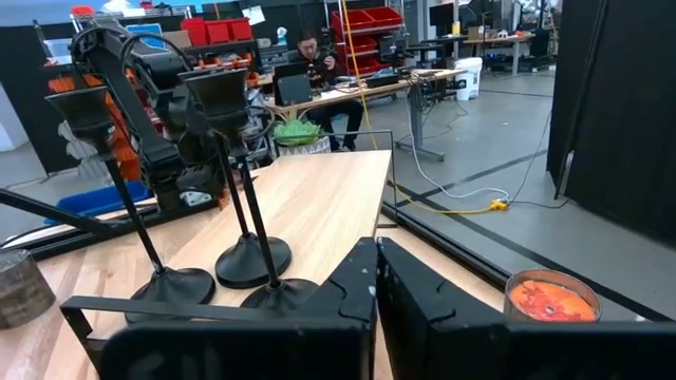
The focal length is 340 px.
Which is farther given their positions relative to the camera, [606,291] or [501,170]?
[501,170]

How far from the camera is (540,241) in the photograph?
1948mm

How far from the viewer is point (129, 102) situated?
69.6cm

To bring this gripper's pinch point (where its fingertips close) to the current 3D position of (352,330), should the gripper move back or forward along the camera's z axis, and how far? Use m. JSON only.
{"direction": "back", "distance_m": 0.074}

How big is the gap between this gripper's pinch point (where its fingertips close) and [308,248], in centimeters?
22.4

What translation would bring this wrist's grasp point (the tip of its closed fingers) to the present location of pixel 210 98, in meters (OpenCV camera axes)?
(-0.075, -0.065, 0.059)

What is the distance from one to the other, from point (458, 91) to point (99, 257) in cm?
532.0

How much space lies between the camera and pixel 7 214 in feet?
10.951

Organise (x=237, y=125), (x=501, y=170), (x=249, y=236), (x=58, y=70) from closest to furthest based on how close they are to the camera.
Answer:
(x=237, y=125), (x=249, y=236), (x=58, y=70), (x=501, y=170)

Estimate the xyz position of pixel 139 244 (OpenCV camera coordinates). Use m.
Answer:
(-0.405, 0.106, 0.684)

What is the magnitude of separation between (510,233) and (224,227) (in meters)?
2.046

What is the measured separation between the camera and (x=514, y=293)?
1.092 feet

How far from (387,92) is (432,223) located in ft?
3.709

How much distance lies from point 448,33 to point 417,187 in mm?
3509

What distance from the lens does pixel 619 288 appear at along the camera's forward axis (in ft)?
5.062

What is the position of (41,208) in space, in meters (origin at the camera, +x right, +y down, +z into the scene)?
(-0.573, 0.031, 0.646)

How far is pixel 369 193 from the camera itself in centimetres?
42.0

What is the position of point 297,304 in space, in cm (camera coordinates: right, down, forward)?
(-2.9, 7.7, 23.3)

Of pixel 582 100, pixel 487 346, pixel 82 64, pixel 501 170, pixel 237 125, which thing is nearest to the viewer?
pixel 487 346

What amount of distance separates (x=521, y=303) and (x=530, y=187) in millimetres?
2532

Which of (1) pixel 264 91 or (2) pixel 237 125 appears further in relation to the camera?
(1) pixel 264 91

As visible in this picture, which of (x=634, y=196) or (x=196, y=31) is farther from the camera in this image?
(x=196, y=31)

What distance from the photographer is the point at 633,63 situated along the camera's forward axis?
1694mm

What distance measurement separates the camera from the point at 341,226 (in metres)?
0.356

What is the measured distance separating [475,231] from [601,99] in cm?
101.7

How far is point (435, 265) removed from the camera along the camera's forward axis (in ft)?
1.663

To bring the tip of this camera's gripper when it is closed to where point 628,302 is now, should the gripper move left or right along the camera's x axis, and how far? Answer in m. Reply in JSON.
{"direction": "right", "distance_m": 1.248}
